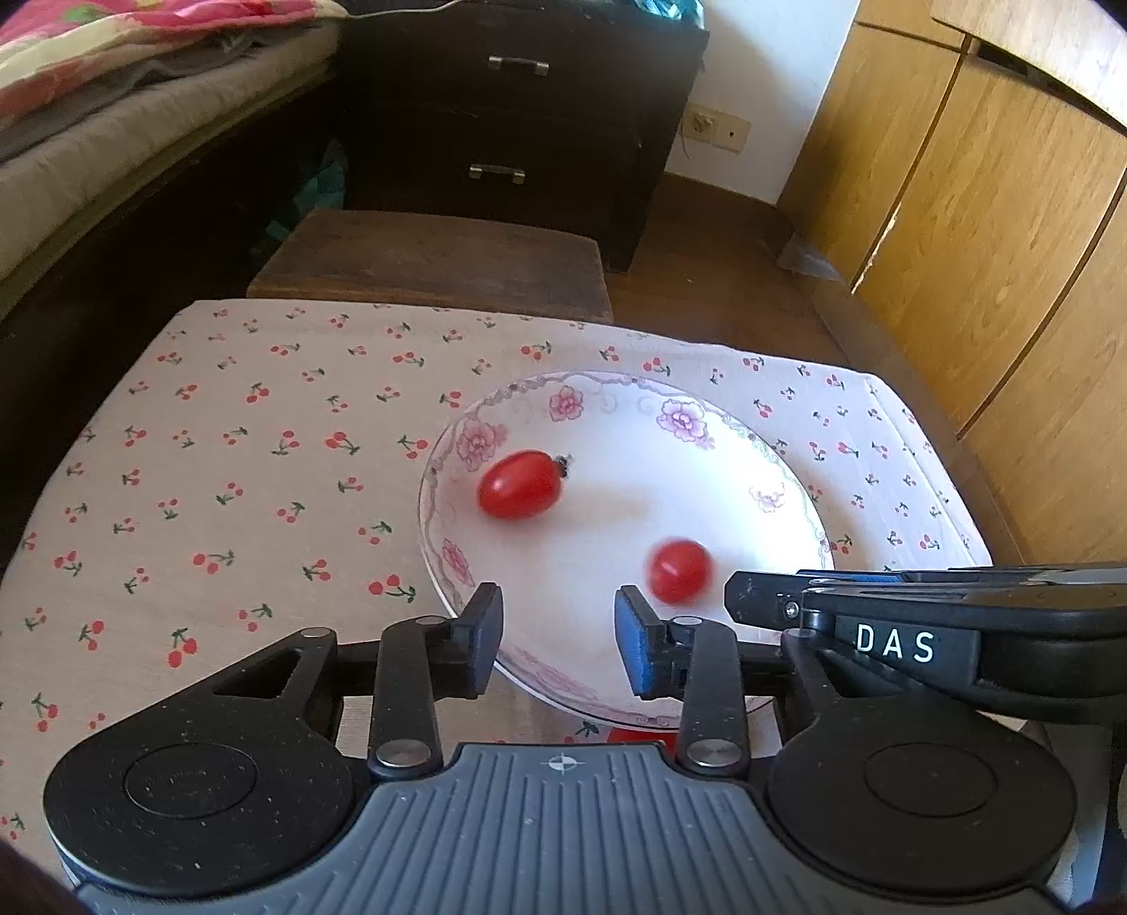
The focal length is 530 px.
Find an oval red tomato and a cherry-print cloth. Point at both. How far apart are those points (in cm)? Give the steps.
Oval red tomato: pixel (522, 484), depth ≈ 22.2 cm
Cherry-print cloth: pixel (237, 500), depth ≈ 21.2 cm
Difference across the image ≈ 13.5 cm
Depth difference = 22.2 - 21.2 = 1.0 cm
Distance = √(difference across the image² + depth difference²) = √(13.5² + 1.0²) = 13.5 cm
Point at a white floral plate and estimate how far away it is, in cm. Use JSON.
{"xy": [659, 465], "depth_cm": 27.3}
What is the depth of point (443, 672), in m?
0.10
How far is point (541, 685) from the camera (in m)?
0.16
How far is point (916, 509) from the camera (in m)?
0.30
